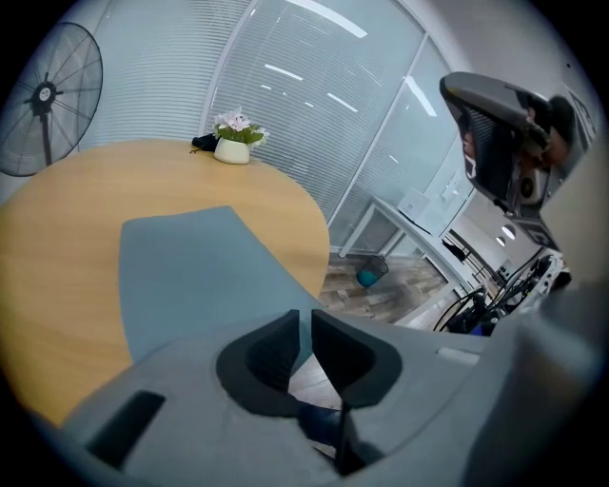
Seen from the camera, the spot at pixel (346, 173) lies at a depth of 106 cm.
Between the spot at pixel (313, 290) and the white flower pot at (231, 148), the greater distance from the camera belongs to the white flower pot at (231, 148).
Of the spot at pixel (328, 188) and the spot at pixel (376, 264), the camera is farther from the spot at pixel (376, 264).
Between the spot at pixel (299, 227) and the spot at pixel (342, 308), the one lying at greater depth is the spot at pixel (342, 308).
Measured from the camera, the spot at pixel (301, 147) is 84 cm away.
The direct distance between the spot at pixel (299, 227) and the white flower pot at (231, 148) works out to 39 cm.
A string stretched from the spot at pixel (301, 147) to the spot at pixel (342, 308) would measure 120 cm.
